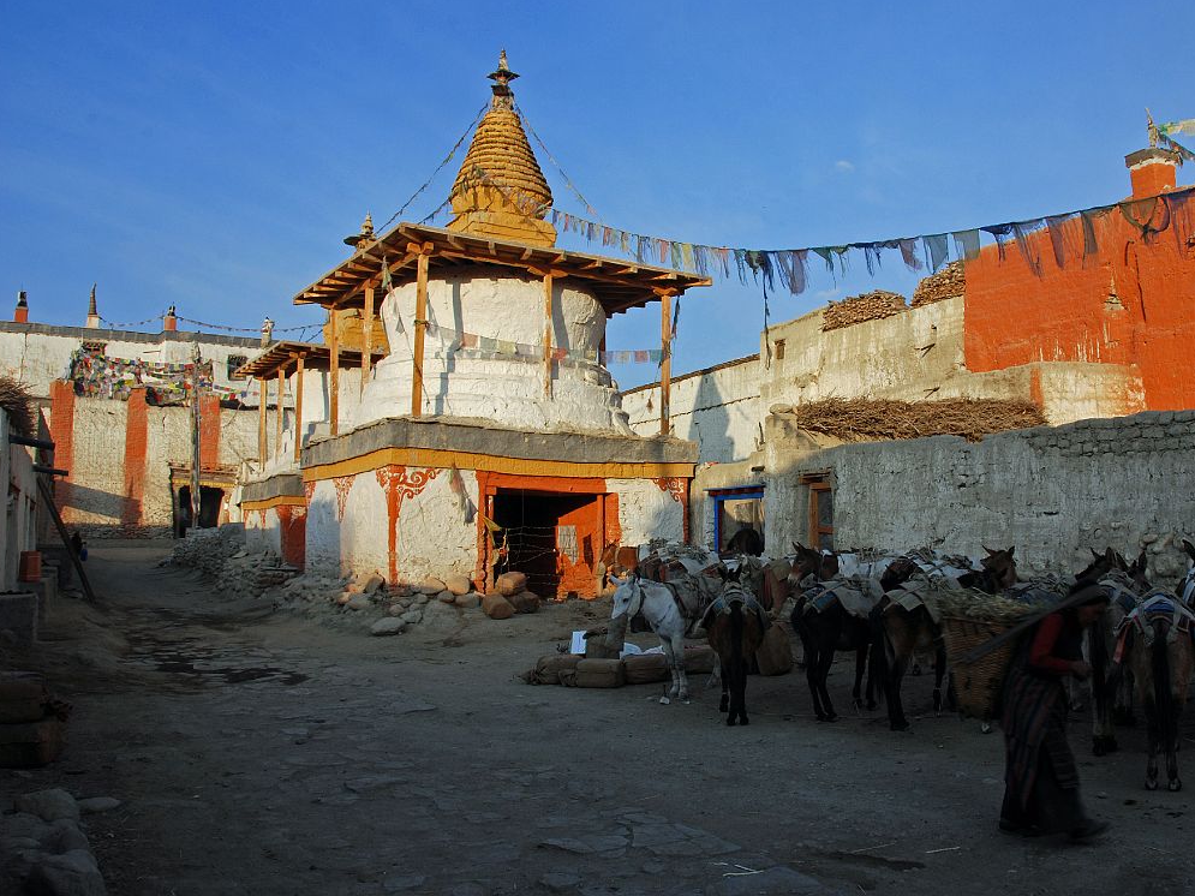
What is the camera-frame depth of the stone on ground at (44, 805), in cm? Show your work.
Opposite edges: (16, 807), (78, 803)
Actual size parallel to the image plane ≈ 33.6 cm
Size in the image = √((78 - 16)² + (807 - 803)²) = 62 px
Focal length ≈ 1000 px
Distance = focal length · actual size / size in the image = 1000 · 33.6 / 62 = 541.9 cm
